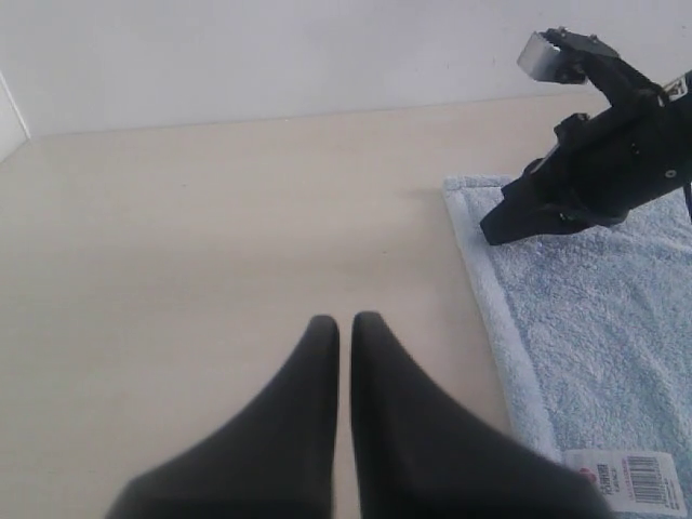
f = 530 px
**Question:** How far away from the viewer does the spot at (455,257) sit? A rough figure will do.
**Answer:** The depth is 42 cm.

**Question:** What's the depth to the spot at (241,447)? A rough figure will do.
**Answer:** About 6 cm.

**Question:** Please identify which of the spot at (284,228) and the spot at (41,41) is nearest the camera.
**Answer:** The spot at (284,228), by the look of it.

**Question:** I'd like the distance from the camera to the spot at (494,389). A rough figure will do.
**Answer:** That's 32 cm.

**Question:** For this image, determine the depth of the spot at (651,321). A rough figure will do.
**Answer:** Roughly 35 cm from the viewpoint.

